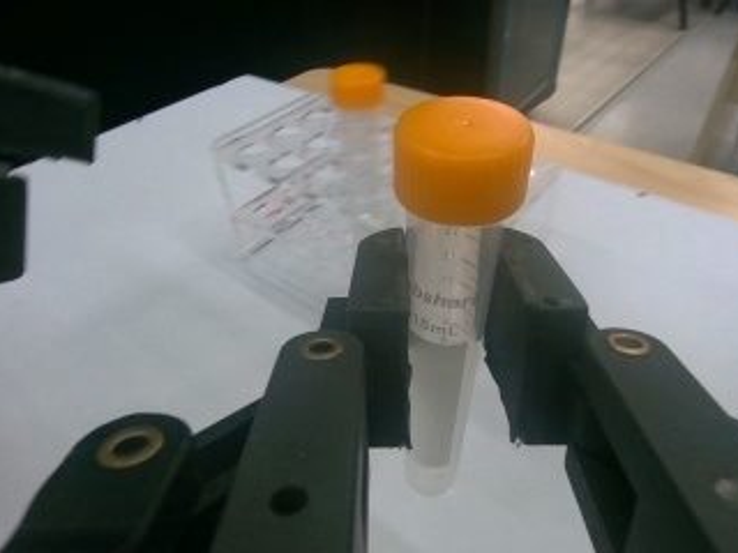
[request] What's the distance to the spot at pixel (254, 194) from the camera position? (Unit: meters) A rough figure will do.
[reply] The camera is 0.36 m from the spot at pixel (254, 194).
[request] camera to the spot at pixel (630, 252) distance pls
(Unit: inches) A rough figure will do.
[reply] Depth: 11 in.
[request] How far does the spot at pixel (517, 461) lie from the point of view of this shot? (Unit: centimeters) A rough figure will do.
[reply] Its depth is about 20 cm.
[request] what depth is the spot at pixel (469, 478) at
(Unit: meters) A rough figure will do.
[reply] 0.20 m or so.
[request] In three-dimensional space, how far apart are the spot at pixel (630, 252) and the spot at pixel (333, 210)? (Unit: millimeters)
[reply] Somewhere around 182 mm.
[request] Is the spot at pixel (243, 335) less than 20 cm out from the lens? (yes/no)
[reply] No.
